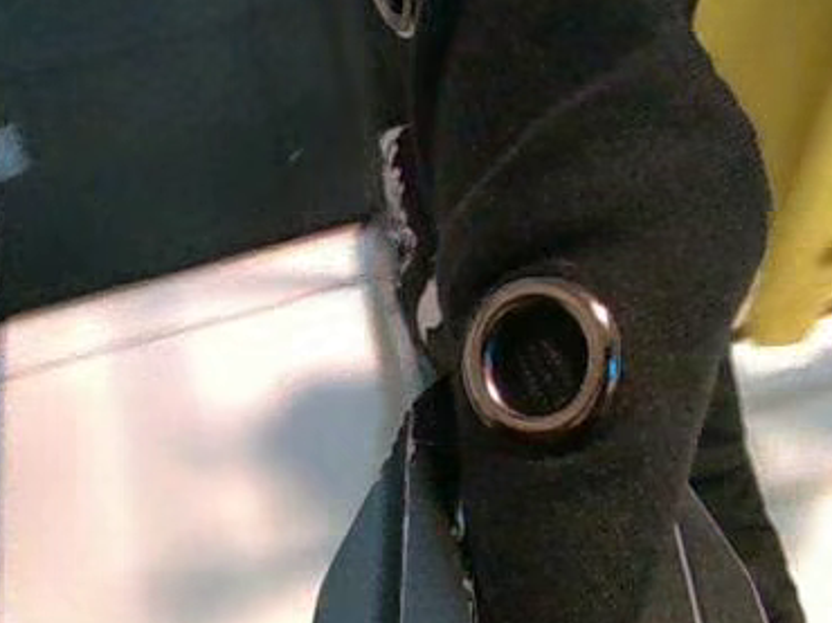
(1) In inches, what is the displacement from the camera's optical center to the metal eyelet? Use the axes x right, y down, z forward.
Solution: (0.1, 0.4, 2.8)
